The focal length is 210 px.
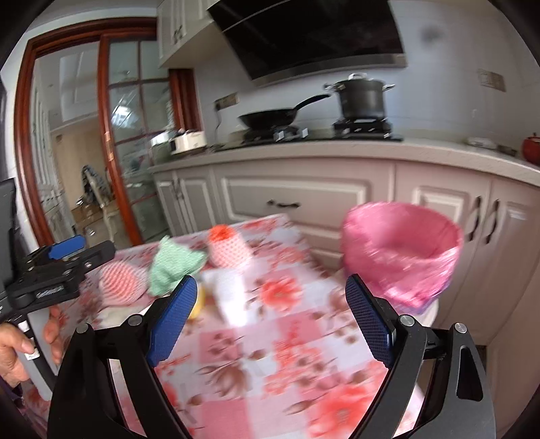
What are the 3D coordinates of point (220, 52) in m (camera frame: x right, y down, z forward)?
(-0.401, -1.355, 1.206)

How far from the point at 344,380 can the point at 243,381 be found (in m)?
0.118

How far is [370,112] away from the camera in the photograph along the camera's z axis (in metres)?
0.621

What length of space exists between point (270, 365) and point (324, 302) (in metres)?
0.130

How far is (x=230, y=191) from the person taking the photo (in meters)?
0.902

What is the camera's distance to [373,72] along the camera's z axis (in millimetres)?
765

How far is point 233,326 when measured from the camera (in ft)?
0.911

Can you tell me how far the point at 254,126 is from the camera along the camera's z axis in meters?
0.936

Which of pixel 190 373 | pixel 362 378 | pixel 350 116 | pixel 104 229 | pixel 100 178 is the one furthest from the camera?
pixel 104 229

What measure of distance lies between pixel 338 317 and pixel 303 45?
114.2cm

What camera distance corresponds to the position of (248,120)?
2.988 feet

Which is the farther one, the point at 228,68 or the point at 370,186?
the point at 228,68

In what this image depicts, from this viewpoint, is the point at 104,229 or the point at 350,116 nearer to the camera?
the point at 350,116

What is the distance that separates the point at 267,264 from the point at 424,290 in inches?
11.57

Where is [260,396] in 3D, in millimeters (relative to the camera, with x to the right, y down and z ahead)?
(-12, 194, 173)

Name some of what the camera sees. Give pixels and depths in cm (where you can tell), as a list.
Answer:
- table [297,340]: 24.2 cm
- pink-lined bin [401,250]

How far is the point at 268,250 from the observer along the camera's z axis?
45.8cm

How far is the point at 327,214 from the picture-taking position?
662mm
